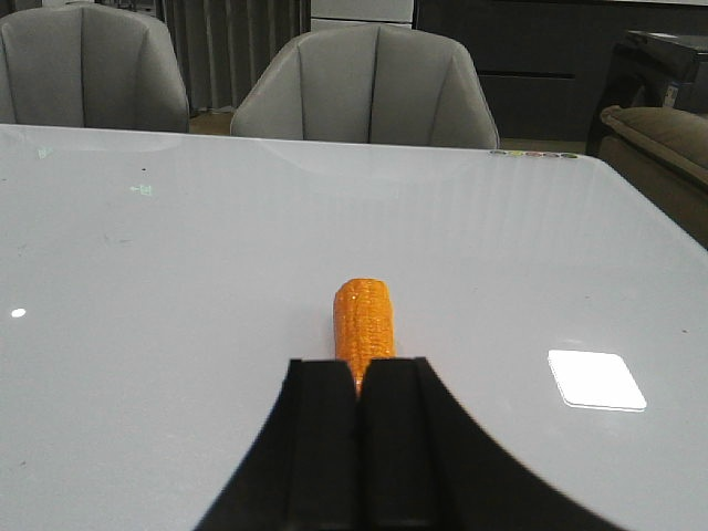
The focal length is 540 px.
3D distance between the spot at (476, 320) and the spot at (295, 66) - 73 cm
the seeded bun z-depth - not in this picture
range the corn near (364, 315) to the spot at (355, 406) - 27 cm
